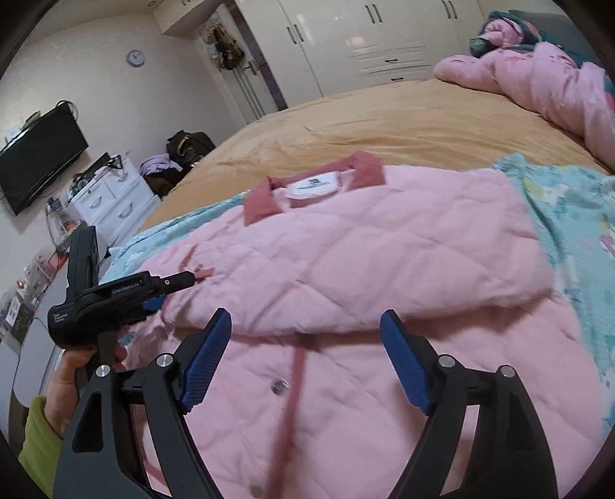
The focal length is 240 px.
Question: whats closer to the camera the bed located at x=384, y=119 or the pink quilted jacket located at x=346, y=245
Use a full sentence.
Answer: Comparing the bed located at x=384, y=119 with the pink quilted jacket located at x=346, y=245, the nearer to the camera is the pink quilted jacket.

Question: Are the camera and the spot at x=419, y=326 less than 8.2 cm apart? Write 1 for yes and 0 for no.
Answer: 0

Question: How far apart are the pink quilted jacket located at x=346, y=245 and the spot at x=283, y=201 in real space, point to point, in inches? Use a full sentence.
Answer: The actual distance between the pink quilted jacket located at x=346, y=245 and the spot at x=283, y=201 is close to 8.1 in.

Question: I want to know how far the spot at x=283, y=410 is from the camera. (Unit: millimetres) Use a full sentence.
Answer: In this image, the depth of the spot at x=283, y=410 is roughly 157 mm.

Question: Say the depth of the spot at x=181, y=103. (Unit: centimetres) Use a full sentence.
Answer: From where the picture was taken, the spot at x=181, y=103 is about 200.5 cm away.

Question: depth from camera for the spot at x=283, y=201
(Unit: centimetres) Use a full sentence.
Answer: Along the camera's viewing axis, the spot at x=283, y=201 is 37.7 cm out.

